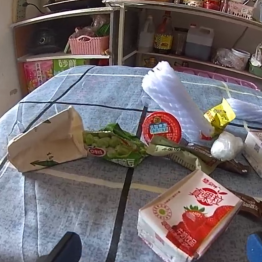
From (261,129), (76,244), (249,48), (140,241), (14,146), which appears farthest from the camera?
(249,48)

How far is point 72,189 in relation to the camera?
19.3cm

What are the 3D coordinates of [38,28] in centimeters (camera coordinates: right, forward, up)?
(-61.4, 113.2, 69.0)

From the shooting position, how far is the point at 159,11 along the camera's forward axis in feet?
3.698

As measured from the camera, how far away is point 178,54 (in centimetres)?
122.8

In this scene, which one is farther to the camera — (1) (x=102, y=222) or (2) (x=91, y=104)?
(2) (x=91, y=104)

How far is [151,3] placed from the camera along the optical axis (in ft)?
2.716

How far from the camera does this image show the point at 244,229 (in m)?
0.149

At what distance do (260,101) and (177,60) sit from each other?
960 mm

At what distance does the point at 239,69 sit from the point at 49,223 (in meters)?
1.292

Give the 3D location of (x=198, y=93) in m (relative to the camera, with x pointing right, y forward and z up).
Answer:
(0.130, 0.393, 0.077)

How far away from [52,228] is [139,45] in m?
1.249

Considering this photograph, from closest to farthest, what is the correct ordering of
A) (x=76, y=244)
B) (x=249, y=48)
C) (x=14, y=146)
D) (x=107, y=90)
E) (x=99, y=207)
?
(x=76, y=244), (x=99, y=207), (x=14, y=146), (x=107, y=90), (x=249, y=48)

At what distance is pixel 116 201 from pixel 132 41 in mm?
1151

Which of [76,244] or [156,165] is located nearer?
[76,244]

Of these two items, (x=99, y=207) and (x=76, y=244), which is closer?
(x=76, y=244)

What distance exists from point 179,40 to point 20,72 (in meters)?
1.044

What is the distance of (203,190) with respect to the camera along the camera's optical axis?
0.494 ft

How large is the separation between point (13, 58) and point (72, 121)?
50.35 inches

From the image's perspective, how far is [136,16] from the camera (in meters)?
1.151

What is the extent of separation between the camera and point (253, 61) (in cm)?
106.7

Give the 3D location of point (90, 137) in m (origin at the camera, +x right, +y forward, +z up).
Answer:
(-0.042, 0.211, -0.005)

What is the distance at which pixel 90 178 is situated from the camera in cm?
20.5
